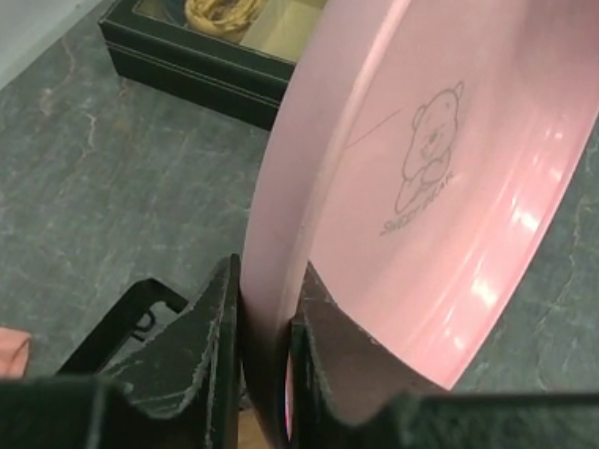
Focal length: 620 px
Which of these two is further from the camera: the spot at <563, 355>, the spot at <7, 147>?
Options: the spot at <563, 355> | the spot at <7, 147>
the spot at <7, 147>
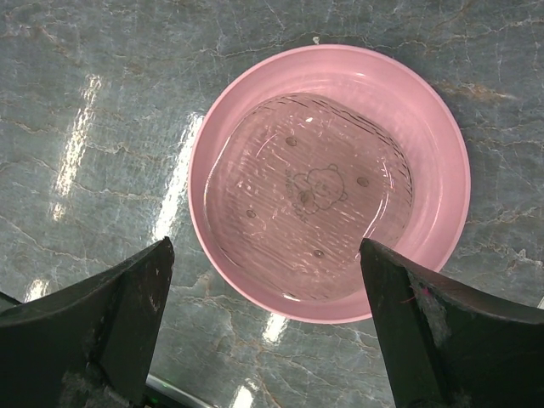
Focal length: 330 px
Which of these two is further from the camera: the spot at <393, 17>, the spot at <272, 377>?
Options: the spot at <272, 377> | the spot at <393, 17>
the spot at <272, 377>
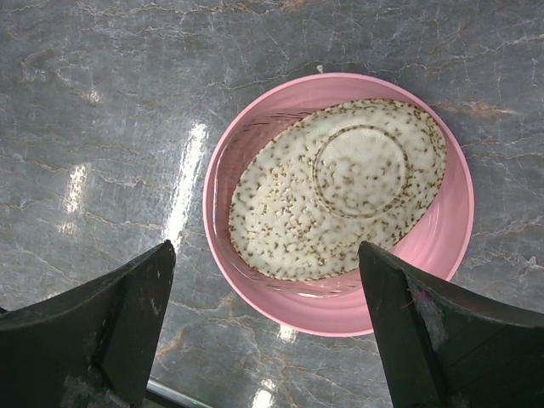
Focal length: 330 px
Which of these two is further from the camera: the spot at <404, 229>, the spot at <96, 97>?
Options: the spot at <404, 229> | the spot at <96, 97>
the spot at <96, 97>
